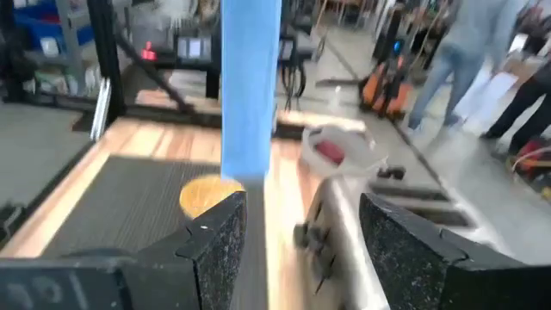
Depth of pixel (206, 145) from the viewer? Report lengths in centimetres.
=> 75.2 cm.
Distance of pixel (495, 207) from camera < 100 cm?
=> No.
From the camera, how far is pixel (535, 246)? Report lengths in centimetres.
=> 195.4 cm.
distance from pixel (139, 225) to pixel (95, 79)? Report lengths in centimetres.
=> 240.8 cm.
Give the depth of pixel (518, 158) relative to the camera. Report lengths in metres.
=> 2.732 m.
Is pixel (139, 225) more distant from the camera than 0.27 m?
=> Yes.
